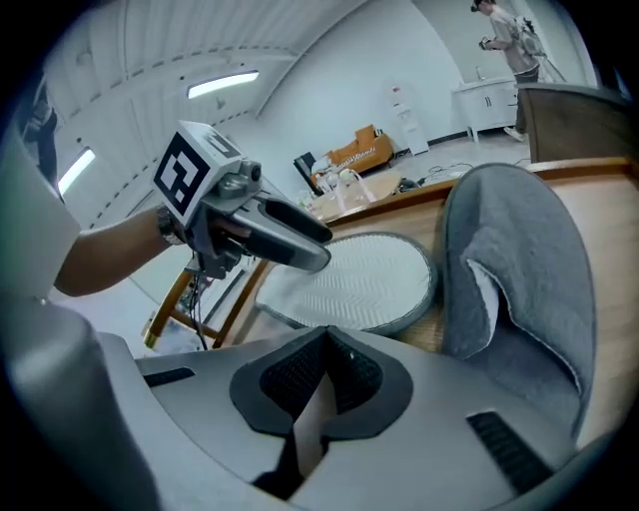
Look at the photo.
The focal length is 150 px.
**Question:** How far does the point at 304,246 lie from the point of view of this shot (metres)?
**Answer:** 0.14 m

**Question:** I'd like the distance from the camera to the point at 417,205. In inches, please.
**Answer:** 6 in

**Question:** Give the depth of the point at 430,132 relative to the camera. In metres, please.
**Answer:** 1.78 m

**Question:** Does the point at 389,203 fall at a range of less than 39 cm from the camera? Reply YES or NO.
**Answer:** YES

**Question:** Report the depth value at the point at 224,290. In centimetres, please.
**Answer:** 265 cm

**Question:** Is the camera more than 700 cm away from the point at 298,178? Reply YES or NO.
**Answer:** NO

